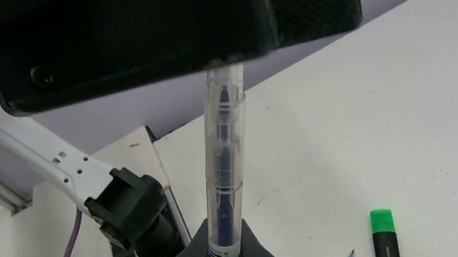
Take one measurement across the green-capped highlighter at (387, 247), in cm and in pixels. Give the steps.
Actual size ~ 2.5 cm
Edges: (375, 250), (397, 246)
Size in pixels = sqrt((397 - 375)**2 + (250 - 246)**2) = 22 px
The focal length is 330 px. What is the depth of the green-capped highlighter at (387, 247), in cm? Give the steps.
Distance from the camera = focal length * actual size / size in pixels = 330 * 2.5 / 22 = 37.5 cm
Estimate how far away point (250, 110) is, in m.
0.638
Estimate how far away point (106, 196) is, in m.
0.392
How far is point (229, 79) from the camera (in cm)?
7.3
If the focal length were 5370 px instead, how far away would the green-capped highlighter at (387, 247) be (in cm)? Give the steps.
Distance from the camera = focal length * actual size / size in pixels = 5370 * 2.5 / 22 = 610.2 cm
